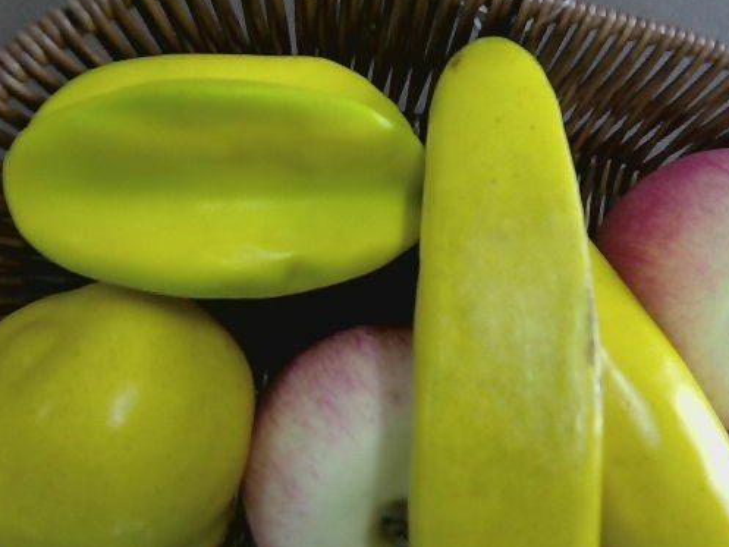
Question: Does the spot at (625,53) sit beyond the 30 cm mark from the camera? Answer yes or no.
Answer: no

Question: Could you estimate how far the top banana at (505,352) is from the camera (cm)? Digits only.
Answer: 13.2

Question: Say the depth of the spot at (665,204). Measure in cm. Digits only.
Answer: 18.3

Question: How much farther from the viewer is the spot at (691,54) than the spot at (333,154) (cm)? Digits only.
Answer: 3.5

